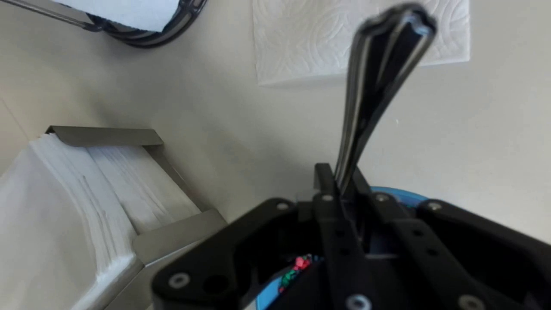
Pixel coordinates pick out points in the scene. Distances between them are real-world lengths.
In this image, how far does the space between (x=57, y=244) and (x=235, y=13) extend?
0.248 metres

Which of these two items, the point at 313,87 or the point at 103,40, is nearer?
the point at 313,87

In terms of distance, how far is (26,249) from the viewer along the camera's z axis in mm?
244

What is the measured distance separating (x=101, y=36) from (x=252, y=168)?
9.76 inches

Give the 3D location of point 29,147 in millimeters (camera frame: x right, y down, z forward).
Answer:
(-186, -7, 238)

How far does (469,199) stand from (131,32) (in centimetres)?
35.0

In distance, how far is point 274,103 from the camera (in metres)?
0.297

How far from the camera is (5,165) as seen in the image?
1.500 ft

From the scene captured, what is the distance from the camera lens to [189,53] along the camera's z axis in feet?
1.080

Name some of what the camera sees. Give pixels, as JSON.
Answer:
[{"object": "metal spoon", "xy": [374, 86]}]

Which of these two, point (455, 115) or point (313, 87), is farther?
point (313, 87)

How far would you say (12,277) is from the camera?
25.0cm

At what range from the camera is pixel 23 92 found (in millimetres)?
433

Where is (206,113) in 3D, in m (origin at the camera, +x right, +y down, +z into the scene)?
(-0.073, -0.044, 0.326)

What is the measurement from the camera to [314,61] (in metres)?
0.278

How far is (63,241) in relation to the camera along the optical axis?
22.9 cm

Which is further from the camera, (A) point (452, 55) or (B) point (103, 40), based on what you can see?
(B) point (103, 40)

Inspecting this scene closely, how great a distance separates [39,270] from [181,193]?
0.127 metres
